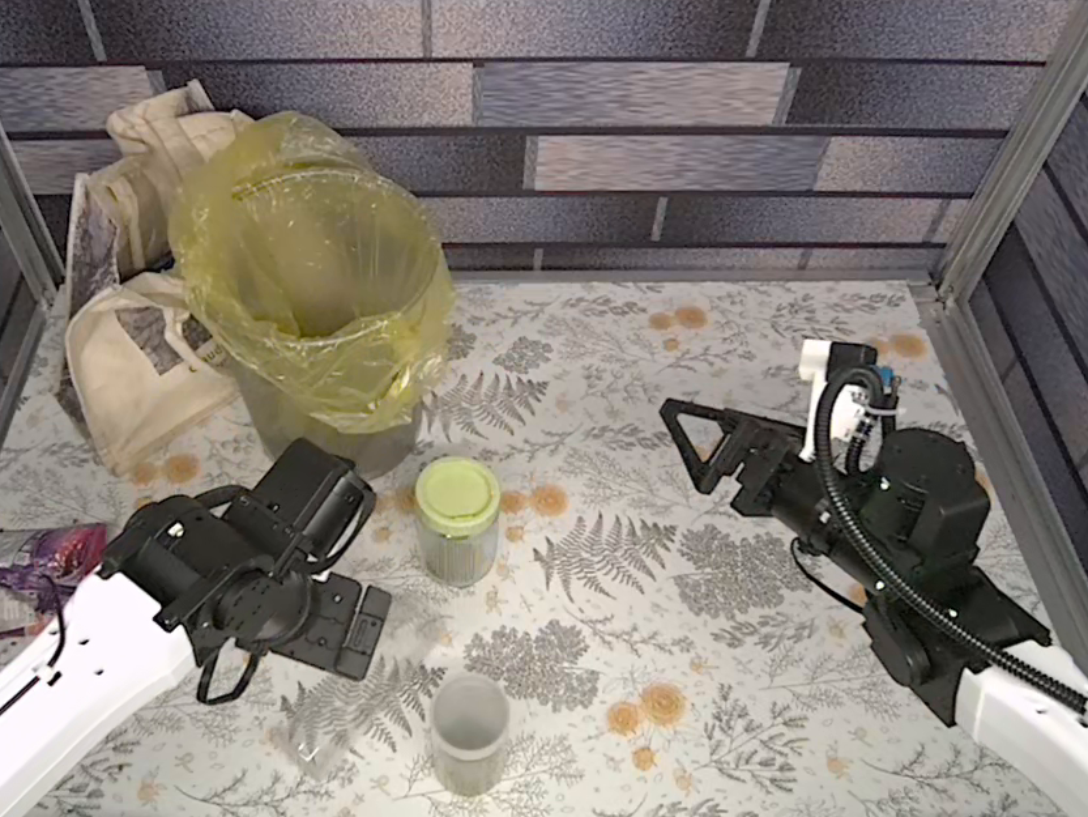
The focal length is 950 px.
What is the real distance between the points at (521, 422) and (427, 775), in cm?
40.2
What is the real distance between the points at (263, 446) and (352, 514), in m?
0.465
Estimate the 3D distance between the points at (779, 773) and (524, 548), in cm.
31.2
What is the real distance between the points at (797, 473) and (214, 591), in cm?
42.3
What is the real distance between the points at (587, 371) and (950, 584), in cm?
55.4
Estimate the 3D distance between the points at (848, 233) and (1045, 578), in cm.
47.6
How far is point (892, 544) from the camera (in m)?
0.617
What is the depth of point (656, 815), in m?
0.822
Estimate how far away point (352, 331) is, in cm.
82.5
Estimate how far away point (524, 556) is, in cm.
98.6
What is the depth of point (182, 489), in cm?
103.1
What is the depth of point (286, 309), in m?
1.009
